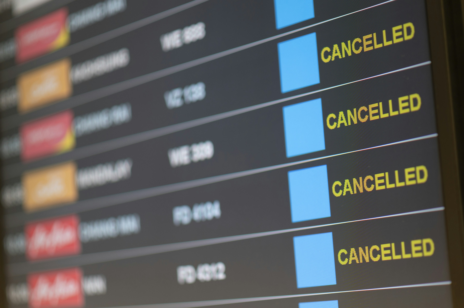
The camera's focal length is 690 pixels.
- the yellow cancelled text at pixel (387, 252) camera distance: 0.521 m
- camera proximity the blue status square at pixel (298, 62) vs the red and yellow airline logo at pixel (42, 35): The blue status square
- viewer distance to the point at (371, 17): 0.539 m
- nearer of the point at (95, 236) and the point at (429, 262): The point at (429, 262)
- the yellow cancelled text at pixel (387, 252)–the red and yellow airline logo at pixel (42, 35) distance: 0.457 m
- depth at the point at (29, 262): 0.759 m
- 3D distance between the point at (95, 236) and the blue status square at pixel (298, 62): 0.279 m
